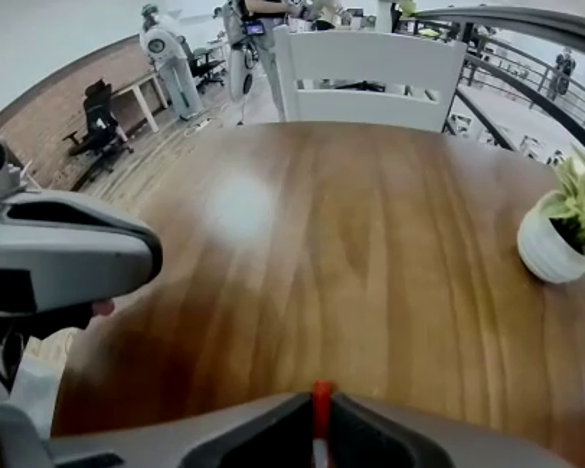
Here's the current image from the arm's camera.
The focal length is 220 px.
Input: Depth to point (326, 241), please.
Output: 6.0 in
Input: Camera distance of point (490, 234)?
Output: 5.3 in
Input: camera to the table at (399, 252) distance pls
Output: 5.4 in
Input: Say the depth of point (159, 218).
Output: 8.2 in
Input: Let me know the depth of point (167, 409).
Output: 3.7 in
Input: Give an estimate of the distance between point (167, 409) and point (490, 234).
Output: 10.3 in
Input: I'd like to know the distance between point (369, 297) and the table at (399, 252).
Output: 1.6 in
